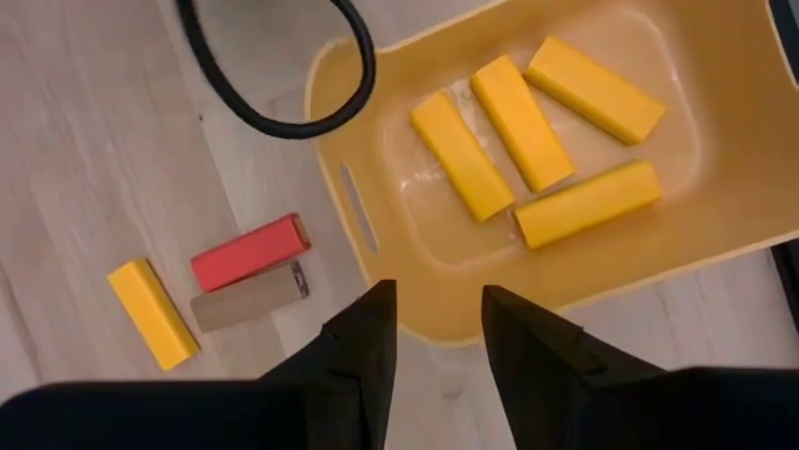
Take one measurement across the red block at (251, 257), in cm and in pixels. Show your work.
Physical size ≈ 2.5 cm
Endpoints: (242, 235), (258, 272)
Size in pixels = √((258 − 242)² + (272 − 235)²) = 40 px
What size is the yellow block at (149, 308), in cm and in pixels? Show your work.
Physical size ≈ 7.4 cm
Endpoints: (125, 266), (181, 361)
Size in pixels = √((181 − 125)² + (361 − 266)²) = 110 px
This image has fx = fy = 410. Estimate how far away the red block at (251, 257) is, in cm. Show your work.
Depth = focal length × physical size / size in pixels = 410 × 2.5 / 40 = 25.6 cm
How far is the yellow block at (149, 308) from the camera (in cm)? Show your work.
Depth = focal length × physical size / size in pixels = 410 × 7.4 / 110 = 27.6 cm
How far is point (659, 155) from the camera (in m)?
0.23
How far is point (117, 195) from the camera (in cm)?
27.8
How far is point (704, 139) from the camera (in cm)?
21.7
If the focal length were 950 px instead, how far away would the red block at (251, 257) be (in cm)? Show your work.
Depth = focal length × physical size / size in pixels = 950 × 2.5 / 40 = 59.4 cm
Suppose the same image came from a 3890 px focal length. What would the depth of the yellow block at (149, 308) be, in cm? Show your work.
Depth = focal length × physical size / size in pixels = 3890 × 7.4 / 110 = 261.7 cm
